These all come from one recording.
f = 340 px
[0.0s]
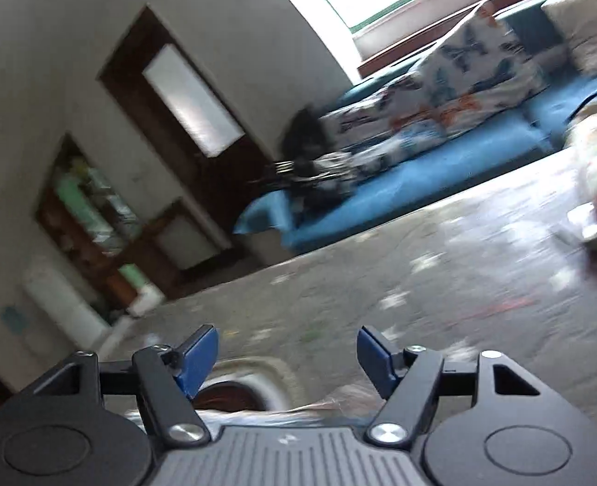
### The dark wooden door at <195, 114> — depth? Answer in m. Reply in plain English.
2.60m or so.

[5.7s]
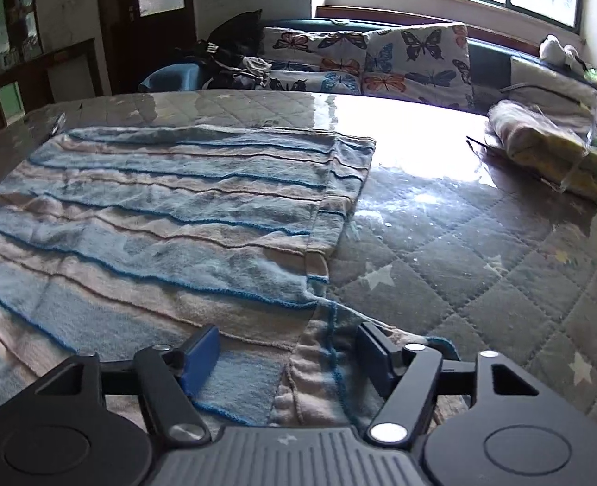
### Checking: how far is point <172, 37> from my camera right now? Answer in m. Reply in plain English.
The depth is 2.10m.

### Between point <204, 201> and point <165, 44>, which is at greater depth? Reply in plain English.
My answer is point <165, 44>.

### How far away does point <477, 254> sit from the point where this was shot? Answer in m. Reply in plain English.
Its depth is about 0.22m.

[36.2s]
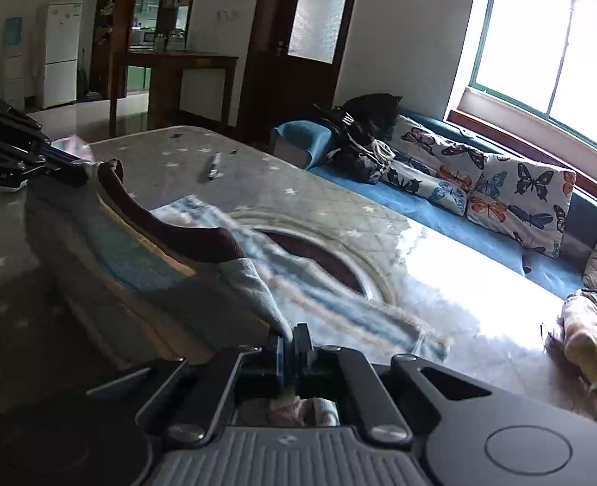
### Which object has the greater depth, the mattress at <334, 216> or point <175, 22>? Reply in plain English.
Point <175, 22>, it's more distant.

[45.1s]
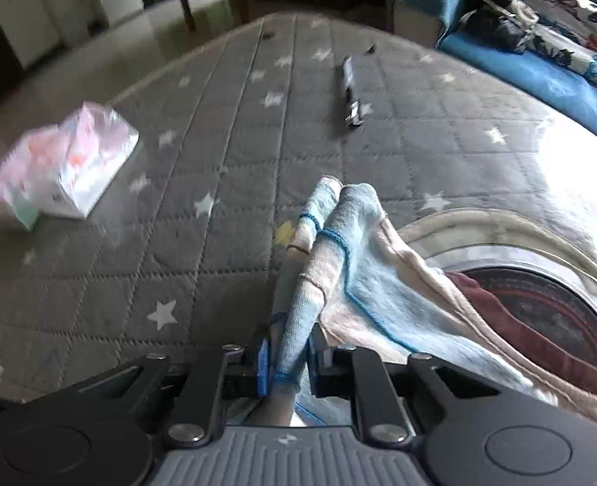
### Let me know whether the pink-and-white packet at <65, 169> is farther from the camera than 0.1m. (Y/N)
Y

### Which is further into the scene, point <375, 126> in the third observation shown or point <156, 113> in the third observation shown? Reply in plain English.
The more distant is point <156, 113> in the third observation shown.

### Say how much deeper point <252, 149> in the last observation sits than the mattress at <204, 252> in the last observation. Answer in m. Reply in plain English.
Estimated 0.06m.

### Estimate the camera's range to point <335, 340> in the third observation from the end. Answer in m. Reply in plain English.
Close to 0.16m.

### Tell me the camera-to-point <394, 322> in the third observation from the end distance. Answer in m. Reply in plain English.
It's 0.18m away.

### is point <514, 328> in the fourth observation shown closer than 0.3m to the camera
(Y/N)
Y

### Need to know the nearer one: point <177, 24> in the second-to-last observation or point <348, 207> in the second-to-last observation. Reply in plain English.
That's point <348, 207> in the second-to-last observation.

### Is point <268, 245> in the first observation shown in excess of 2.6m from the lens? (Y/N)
N

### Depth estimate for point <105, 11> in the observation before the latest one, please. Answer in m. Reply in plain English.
About 3.44m from the camera.

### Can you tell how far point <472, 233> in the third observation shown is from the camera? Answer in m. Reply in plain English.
Depth: 1.48m.

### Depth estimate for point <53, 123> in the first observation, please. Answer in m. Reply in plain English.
2.73m or so.

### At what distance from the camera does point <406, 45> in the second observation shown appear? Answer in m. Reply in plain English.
The camera is 1.53m from point <406, 45> in the second observation shown.

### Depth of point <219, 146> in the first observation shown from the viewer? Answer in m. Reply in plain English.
Depth: 2.71m.

